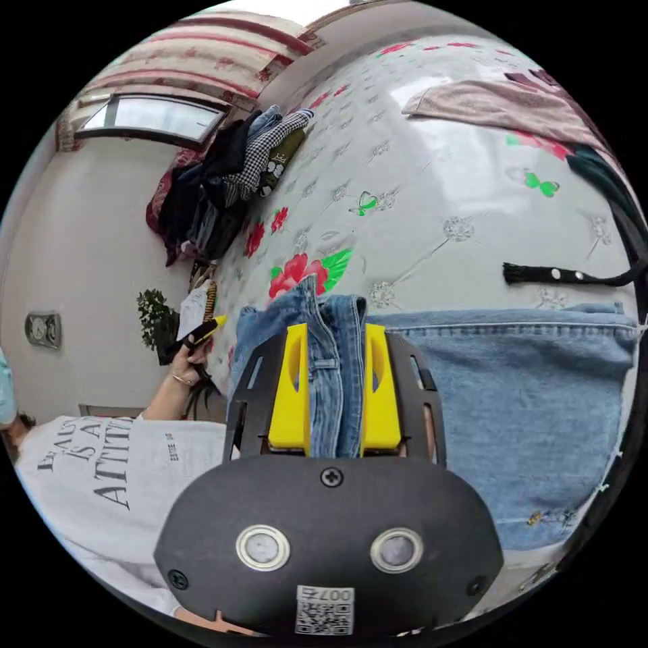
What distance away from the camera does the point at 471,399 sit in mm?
125

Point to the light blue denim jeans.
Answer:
[513, 405]

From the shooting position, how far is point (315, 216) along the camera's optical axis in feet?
1.025

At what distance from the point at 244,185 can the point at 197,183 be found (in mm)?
279

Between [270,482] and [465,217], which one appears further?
[465,217]

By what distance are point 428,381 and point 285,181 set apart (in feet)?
1.974

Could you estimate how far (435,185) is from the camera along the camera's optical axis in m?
0.162

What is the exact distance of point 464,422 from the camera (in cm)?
12.5

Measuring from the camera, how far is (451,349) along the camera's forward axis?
0.462 feet

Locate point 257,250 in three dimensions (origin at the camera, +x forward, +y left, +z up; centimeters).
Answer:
(48.2, 18.9, 22.4)

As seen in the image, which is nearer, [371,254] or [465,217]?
[465,217]

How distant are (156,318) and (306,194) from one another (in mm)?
1103

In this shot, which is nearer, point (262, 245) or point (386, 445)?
point (386, 445)

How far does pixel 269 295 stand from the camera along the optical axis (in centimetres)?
38.9

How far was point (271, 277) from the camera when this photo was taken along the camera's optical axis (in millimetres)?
393

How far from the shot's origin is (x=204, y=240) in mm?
704

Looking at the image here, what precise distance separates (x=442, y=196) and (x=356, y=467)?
250mm

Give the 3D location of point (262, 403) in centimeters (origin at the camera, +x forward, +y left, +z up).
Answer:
(7.2, 2.6, -3.0)
